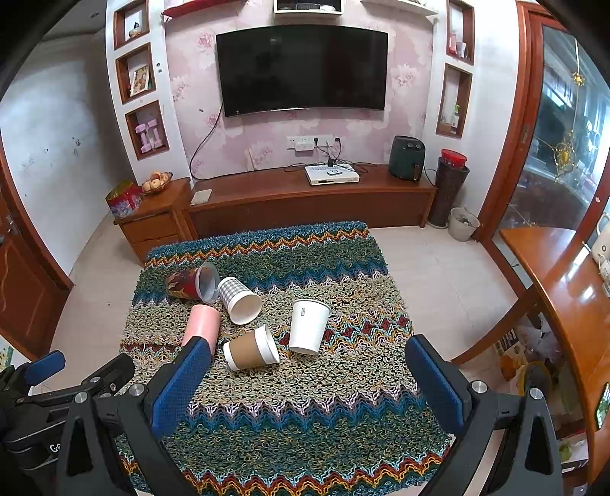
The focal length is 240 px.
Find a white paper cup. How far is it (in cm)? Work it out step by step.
Location: (307, 325)
Opposite edges: (290, 324), (325, 329)
Size in the image = √((325 - 290)² + (329 - 324)²) = 35 px
True size ≈ 6.1 cm
Distance = focal length · true size / size in the image = 240 · 6.1 / 35 = 41.8 cm
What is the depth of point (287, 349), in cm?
42.6
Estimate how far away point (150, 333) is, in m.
0.436
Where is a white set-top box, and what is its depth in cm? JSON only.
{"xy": [332, 175], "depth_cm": 144.2}
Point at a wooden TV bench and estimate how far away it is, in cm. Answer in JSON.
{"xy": [312, 198], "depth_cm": 142.0}
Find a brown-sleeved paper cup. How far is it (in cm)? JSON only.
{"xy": [251, 348], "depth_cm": 36.5}
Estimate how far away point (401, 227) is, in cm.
172.5
